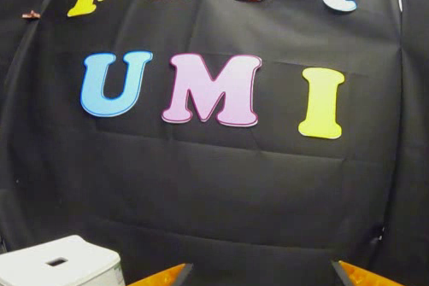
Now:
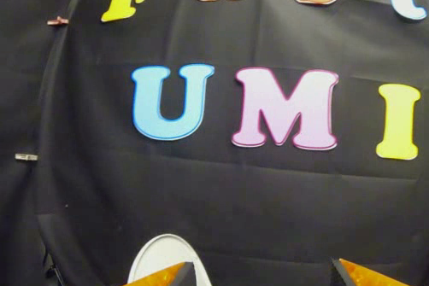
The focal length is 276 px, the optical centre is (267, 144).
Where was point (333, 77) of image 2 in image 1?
[257, 61]
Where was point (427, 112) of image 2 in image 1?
[353, 94]
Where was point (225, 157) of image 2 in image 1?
[155, 132]
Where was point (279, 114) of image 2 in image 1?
[205, 94]
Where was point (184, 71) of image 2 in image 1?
[127, 57]
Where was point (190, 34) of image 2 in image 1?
[137, 26]
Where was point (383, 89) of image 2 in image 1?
[307, 72]
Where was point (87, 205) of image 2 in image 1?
[36, 180]
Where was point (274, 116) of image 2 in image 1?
[201, 95]
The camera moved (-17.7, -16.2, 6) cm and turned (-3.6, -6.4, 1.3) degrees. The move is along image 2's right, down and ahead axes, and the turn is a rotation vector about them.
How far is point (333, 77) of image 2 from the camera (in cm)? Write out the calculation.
In image 1: (257, 61)
Lens distortion: too large to triangulate
Estimated depth ≈ 97.9 cm
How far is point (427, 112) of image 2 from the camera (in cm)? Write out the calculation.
In image 1: (353, 94)
Lens distortion: too large to triangulate
Estimated depth ≈ 95.4 cm
